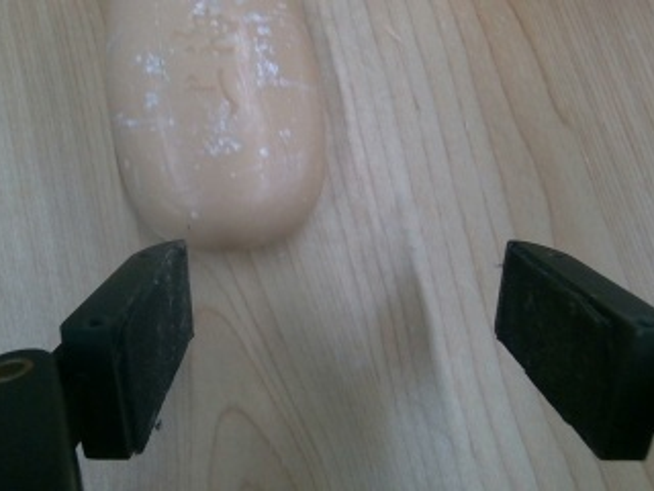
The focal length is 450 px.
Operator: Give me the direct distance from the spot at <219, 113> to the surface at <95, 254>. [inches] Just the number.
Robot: 2.3
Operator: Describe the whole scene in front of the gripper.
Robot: A peach-coloured bar that looks like soap, with whitish marks on top, lies on a pale wood-grain surface. Black gripper parts come in from the lower left and right, and the surface between the jaws is empty.
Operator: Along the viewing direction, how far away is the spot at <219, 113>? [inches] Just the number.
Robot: 4.4
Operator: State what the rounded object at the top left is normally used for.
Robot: Washing hands or skin
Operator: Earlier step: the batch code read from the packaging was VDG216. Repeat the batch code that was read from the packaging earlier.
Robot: VDG216
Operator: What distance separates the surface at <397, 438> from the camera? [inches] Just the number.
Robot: 5.1
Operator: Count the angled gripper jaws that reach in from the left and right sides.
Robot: There are two gripper jaws.
